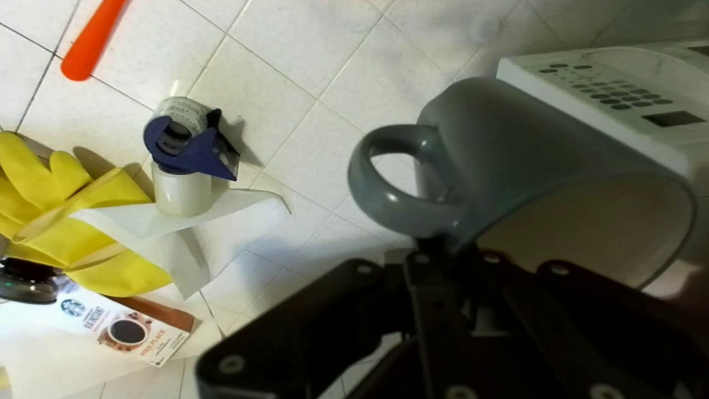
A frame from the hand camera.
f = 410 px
Operator: For this image, is the surface at (125, 204) less than 60 cm away from the camera? Return a boolean.
Robot: true
Operator: How far is the surface at (193, 126) from me, looking through this camera? I need it in cm. No need to be exact. Answer in a sentence.
Robot: The camera is 38 cm from the surface at (193, 126).
Operator: Is the separation between the surface at (297, 132) and the camera under 20 cm? Return a boolean.
Robot: false
Operator: How far away from the viewer does the surface at (436, 179) sit? I need it in cm. No need to be exact. Tell me briefly.
Robot: Roughly 16 cm from the viewpoint.
Operator: what is distance of the surface at (119, 129) to the camera
I need it in cm. No need to be exact. Tell me briefly.
Robot: Around 42 cm.
Operator: How far into the scene is the surface at (274, 67), counting from the camera? I need it in cm. No need to be exact. Tell me briefly.
Robot: 41 cm from the camera.
